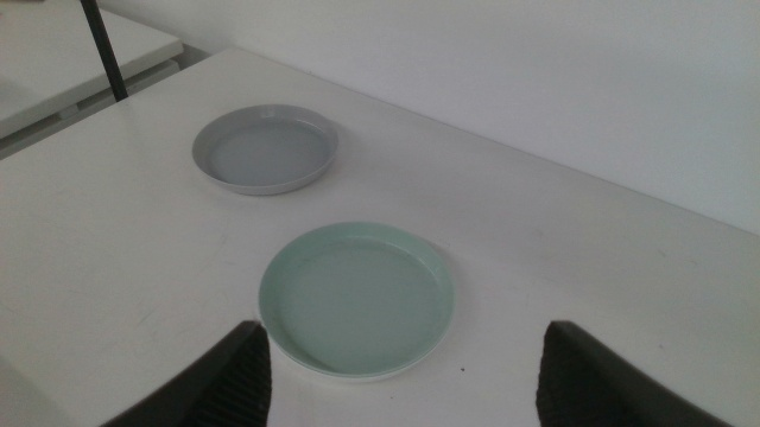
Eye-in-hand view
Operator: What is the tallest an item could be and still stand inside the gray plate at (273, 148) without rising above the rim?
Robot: About 1.7 cm.
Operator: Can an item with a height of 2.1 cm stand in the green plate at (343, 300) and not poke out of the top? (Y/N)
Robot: N.
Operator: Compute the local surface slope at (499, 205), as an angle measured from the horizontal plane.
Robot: About 0°.
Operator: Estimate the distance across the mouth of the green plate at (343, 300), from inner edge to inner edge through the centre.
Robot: About 17.6 cm.
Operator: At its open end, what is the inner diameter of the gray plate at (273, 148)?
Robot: About 17.3 cm.
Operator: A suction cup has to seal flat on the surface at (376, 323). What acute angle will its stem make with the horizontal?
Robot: About 90°.
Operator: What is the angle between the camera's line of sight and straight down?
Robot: About 48°.
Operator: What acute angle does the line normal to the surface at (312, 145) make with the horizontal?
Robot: About 89°.
